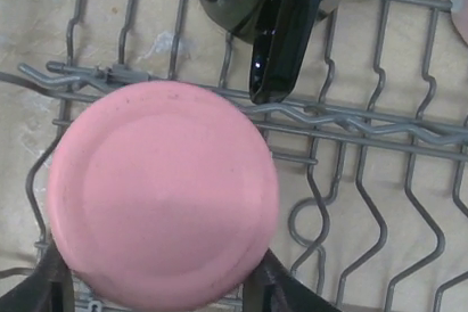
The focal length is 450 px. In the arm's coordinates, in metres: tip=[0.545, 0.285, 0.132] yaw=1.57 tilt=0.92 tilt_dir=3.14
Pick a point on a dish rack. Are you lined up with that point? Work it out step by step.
Dish rack: pixel (360, 131)
Where the gripper would land if lowered straight down: (165, 250)
Gap right in the image ≈ 0.113 m
Gap up in the image ≈ 0.059 m
Image right, in the arm's axes = (cos(yaw), sin(yaw)) = (cos(1.57), sin(1.57)) = (0.001, 1.000)
Image up, in the arm's axes = (-sin(yaw), cos(yaw)) = (-1.000, 0.001)
Move = gap right × image right + gap up × image up = 0.113 × (0.001, 1.000) + 0.059 × (-1.000, 0.001) = (-0.059, 0.113) m
Target = tip + move = (0.545, 0.285) + (-0.059, 0.113) = (0.486, 0.398) m
Distance to move = √((-0.059)² + 0.113²) = 0.127 m
Lined up (within 0.02 m)? 0.127 ≥ 0.02, so no
